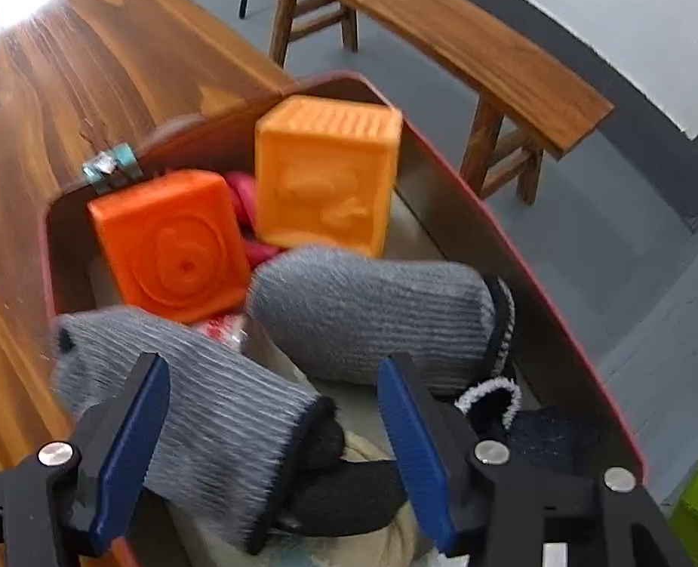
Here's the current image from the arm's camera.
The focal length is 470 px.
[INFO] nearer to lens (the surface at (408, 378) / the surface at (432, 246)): The surface at (408, 378)
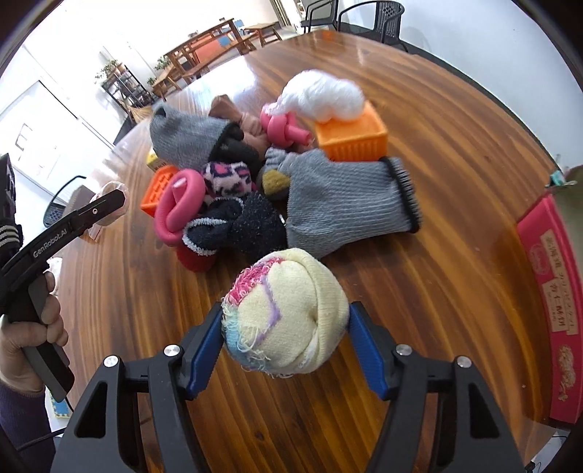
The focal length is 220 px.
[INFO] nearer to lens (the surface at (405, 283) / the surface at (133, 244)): The surface at (405, 283)
